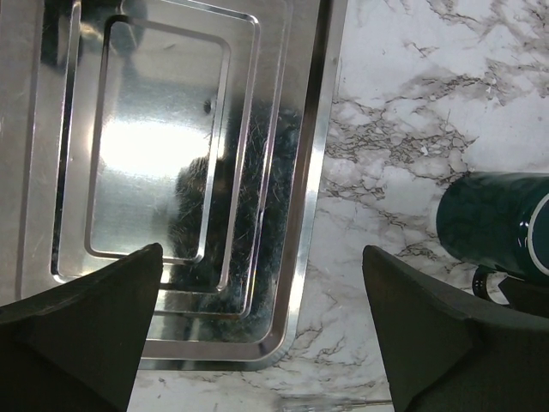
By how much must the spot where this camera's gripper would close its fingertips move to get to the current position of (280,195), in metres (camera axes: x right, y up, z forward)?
(0.009, 0.031, 0.130)

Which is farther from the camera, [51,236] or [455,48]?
[455,48]

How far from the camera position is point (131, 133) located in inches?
9.90

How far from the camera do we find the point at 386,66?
11.33 inches

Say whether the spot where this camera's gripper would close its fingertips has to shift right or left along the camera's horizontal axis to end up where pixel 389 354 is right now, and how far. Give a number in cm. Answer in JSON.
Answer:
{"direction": "right", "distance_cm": 4.5}

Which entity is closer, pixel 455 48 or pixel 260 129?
pixel 260 129

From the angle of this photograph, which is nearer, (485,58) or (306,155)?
(306,155)

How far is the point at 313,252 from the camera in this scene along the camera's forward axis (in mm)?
295

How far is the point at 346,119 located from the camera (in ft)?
0.939

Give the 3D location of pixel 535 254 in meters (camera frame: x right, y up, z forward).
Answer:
(0.186, -0.032, 0.239)

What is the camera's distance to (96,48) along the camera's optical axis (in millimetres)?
240

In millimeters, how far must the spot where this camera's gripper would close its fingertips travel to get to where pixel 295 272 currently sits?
143

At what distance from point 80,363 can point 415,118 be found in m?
0.301

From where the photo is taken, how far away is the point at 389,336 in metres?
0.115

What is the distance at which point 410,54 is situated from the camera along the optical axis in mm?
291

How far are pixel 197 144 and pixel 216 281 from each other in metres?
0.111

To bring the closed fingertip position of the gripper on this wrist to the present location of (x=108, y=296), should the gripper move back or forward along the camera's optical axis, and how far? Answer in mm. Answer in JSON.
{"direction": "back", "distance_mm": 48}

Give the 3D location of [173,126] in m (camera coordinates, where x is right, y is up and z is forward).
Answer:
(-0.079, 0.064, 0.257)

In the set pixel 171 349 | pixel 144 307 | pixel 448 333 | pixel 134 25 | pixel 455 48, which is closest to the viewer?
pixel 448 333

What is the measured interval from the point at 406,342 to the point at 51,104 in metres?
0.269

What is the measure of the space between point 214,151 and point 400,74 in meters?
0.175

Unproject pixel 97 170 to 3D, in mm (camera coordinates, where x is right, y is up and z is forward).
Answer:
(-135, 30, 250)

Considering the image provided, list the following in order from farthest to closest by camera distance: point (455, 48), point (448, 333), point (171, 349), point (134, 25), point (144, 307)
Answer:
point (455, 48)
point (171, 349)
point (134, 25)
point (144, 307)
point (448, 333)

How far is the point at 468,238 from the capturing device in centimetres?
28.3

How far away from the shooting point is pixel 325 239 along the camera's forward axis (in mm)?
295

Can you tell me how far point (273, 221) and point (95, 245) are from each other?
139mm

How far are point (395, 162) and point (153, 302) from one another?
23.9 centimetres
